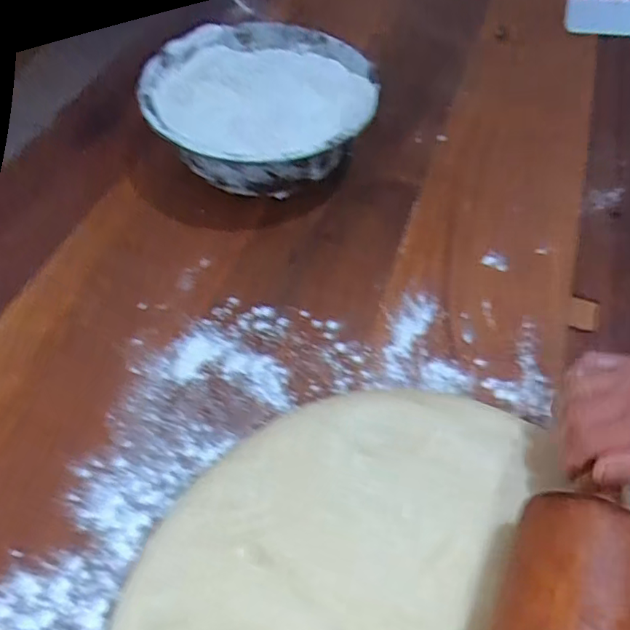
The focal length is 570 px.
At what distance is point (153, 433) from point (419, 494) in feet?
0.646

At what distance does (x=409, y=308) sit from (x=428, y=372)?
6.1cm

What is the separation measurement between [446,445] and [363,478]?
6.3cm

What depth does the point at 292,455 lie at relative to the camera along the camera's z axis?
398 mm

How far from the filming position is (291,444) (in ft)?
1.330

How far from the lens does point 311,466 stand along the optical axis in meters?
0.389

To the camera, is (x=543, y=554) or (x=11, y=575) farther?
(x=11, y=575)

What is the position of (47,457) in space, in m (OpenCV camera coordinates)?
(-0.194, 0.104, 0.413)

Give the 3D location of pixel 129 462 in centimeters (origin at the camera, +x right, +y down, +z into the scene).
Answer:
(-13.4, 10.6, 41.0)

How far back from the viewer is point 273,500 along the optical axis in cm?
37.4

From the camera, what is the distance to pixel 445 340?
1.573 ft

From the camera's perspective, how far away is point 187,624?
12.85 inches

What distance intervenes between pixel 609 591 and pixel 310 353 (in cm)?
26.1

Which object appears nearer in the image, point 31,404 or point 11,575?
point 11,575

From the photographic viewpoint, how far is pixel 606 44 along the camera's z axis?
74.2 centimetres

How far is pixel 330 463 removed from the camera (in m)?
0.388

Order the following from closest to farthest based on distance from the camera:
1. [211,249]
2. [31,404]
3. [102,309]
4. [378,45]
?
1. [31,404]
2. [102,309]
3. [211,249]
4. [378,45]

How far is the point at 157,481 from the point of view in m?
0.402

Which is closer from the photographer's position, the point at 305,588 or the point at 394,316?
the point at 305,588

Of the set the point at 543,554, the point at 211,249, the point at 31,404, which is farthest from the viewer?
the point at 211,249

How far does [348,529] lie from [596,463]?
154 millimetres

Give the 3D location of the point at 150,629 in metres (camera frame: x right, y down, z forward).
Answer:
(-0.094, 0.179, 0.325)

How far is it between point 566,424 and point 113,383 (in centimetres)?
32.7
